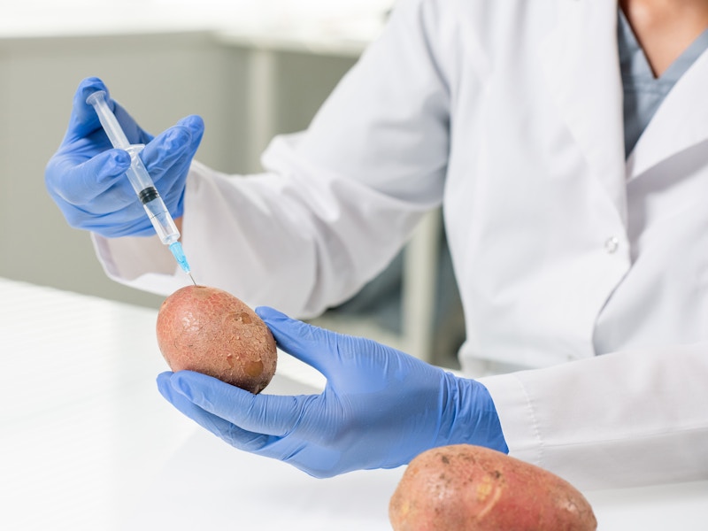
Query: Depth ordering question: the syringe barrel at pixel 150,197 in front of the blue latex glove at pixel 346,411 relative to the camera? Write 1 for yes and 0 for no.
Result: 0
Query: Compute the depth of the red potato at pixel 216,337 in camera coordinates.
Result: 30.6 inches.
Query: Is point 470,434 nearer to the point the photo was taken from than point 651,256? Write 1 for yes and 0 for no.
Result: 1
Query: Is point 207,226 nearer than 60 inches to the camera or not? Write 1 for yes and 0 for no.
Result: 1
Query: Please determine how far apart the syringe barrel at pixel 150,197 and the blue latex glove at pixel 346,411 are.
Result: 8.7 inches.
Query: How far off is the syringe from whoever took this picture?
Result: 34.7 inches.
